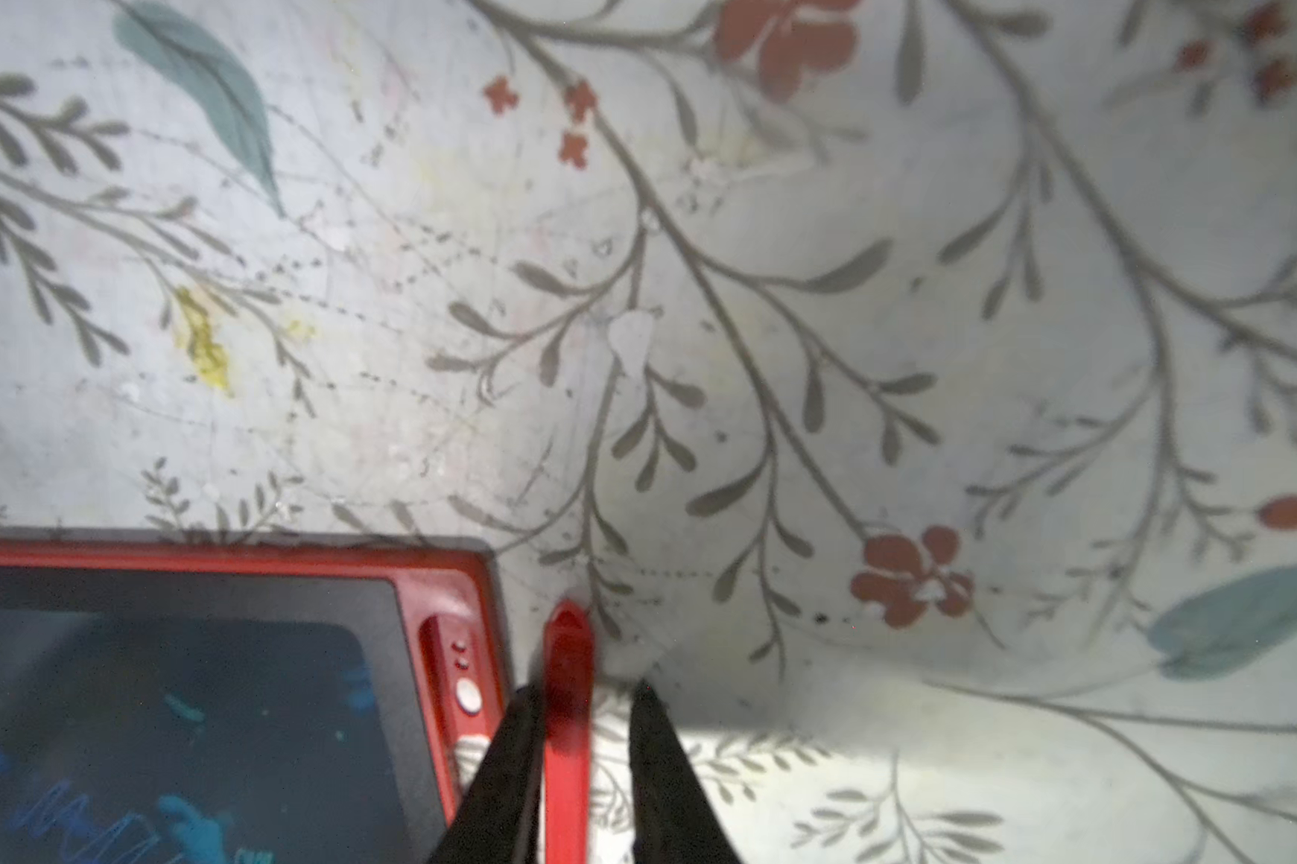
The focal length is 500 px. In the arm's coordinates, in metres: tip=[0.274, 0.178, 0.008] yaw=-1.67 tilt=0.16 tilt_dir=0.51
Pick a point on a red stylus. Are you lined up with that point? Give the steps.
Red stylus: at (568, 673)
Spot straight below the gripper: (592, 715)
Gap right in the image ≈ -0.004 m
Gap up in the image ≈ 0.011 m
Image right, in the arm's axes = (cos(yaw), sin(yaw)) = (cos(-1.67), sin(-1.67)) = (-0.099, -0.995)
Image up, in the arm's axes = (-sin(yaw), cos(yaw)) = (0.995, -0.099)
Move = gap right * image right + gap up * image up = -0.004 * (-0.099, -0.995) + 0.011 * (0.995, -0.099) = (0.011, 0.003) m
Target = tip + move = (0.274, 0.178) + (0.011, 0.003) = (0.285, 0.181) m
Length of the move = sqrt(0.011^2 + 0.003^2) = 0.011 m
Lined up (within 0.02 m)? 0.011 < 0.02, so yes
